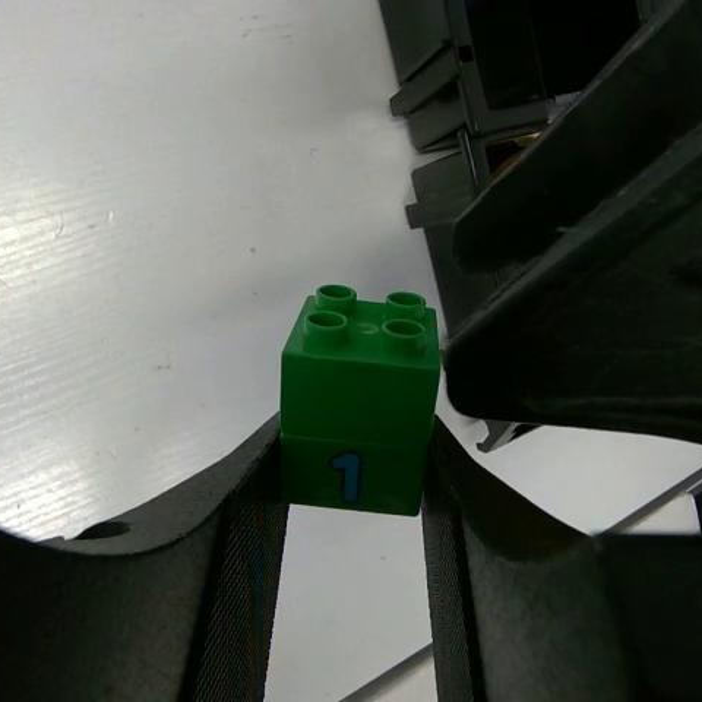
the small green brick near (359, 391) breadth	3.1 centimeters
true length of the small green brick near (359, 391)	4.8 centimeters
